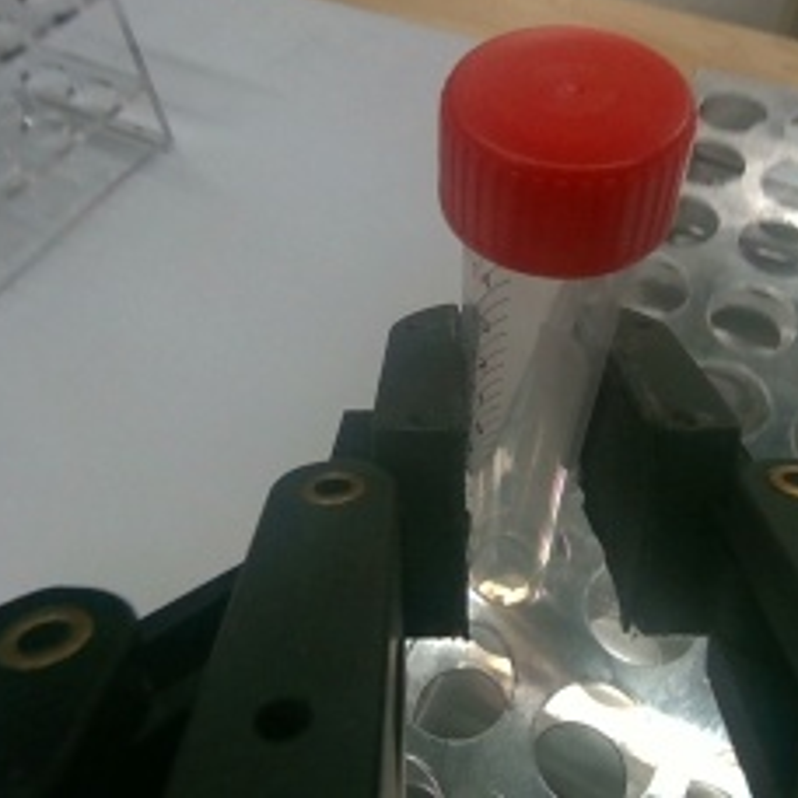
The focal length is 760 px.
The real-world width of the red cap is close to 19 mm.
